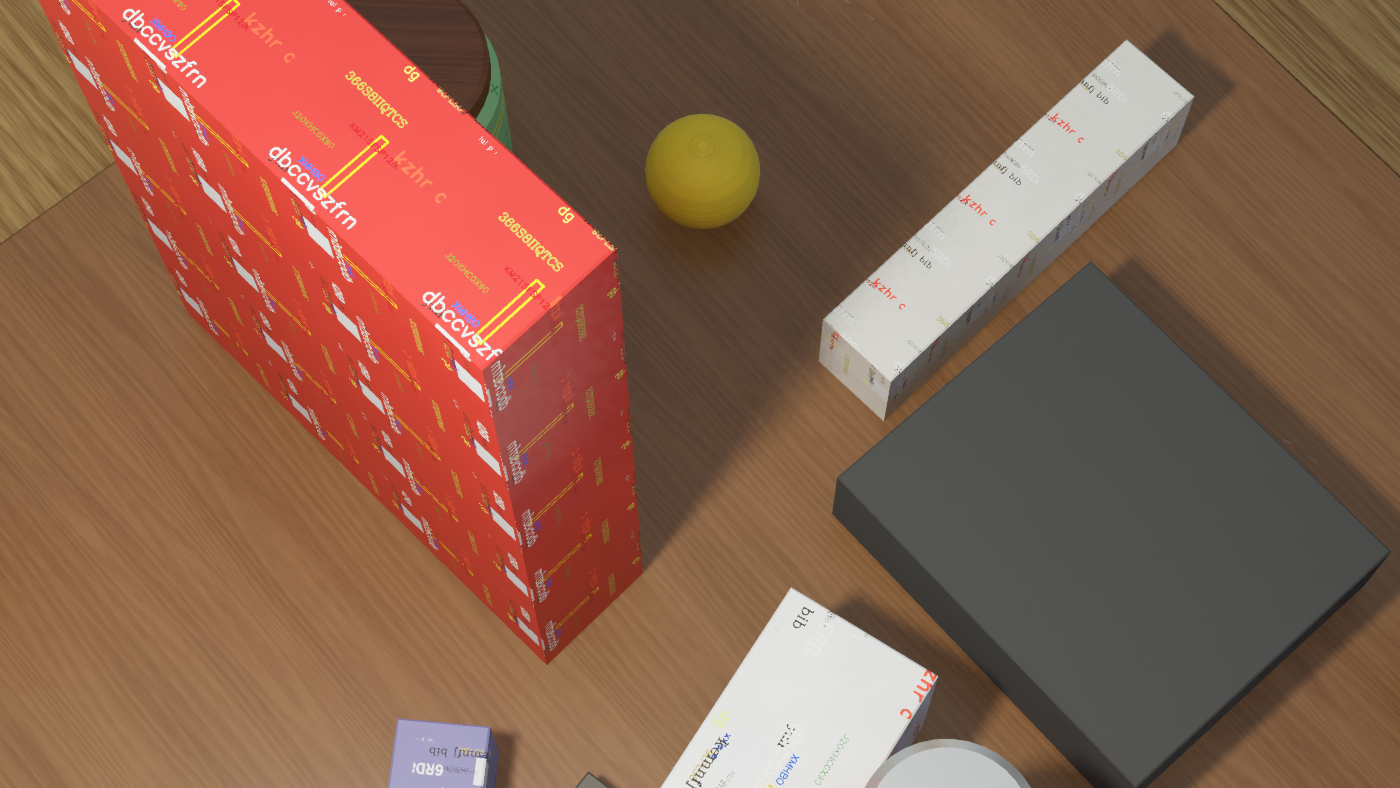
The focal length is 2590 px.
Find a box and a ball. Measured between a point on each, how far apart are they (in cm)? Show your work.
Box: pixel (384, 283), depth ~ 76.3 cm
Ball: pixel (702, 171), depth ~ 107.3 cm
Gap across the image ~ 11.1 cm
Depth gap = 107.3 - 76.3 = 31.0 cm
Distance = sqrt(gap across the image**2 + depth gap**2) = sqrt(11.1**2 + 31.0**2) = 32.9 cm
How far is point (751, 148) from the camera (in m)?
1.088
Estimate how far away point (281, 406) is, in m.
1.085
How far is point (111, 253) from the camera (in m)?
1.111
